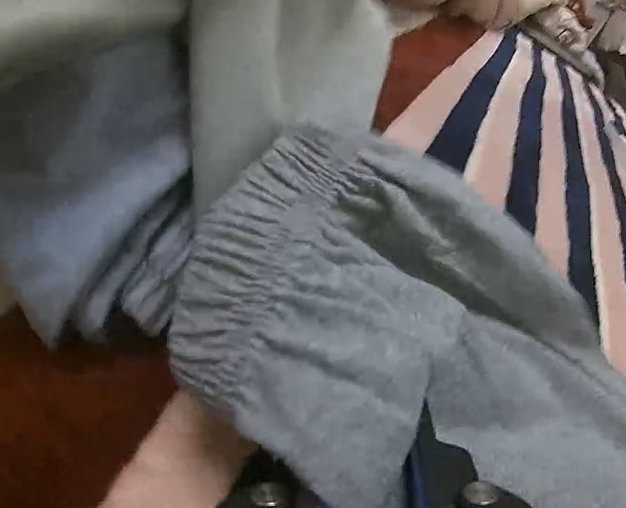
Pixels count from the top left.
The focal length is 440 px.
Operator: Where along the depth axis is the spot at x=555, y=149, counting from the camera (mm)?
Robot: Roughly 435 mm from the viewpoint.
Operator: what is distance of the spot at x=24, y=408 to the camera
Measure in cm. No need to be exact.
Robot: 12 cm, roughly.
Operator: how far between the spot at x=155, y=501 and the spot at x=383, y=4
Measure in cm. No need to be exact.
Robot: The distance is about 64 cm.
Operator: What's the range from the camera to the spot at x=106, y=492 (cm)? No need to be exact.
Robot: About 11 cm.
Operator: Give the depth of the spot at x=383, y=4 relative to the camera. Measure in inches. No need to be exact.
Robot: I'd say 22 in.
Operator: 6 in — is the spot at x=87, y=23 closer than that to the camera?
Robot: Yes
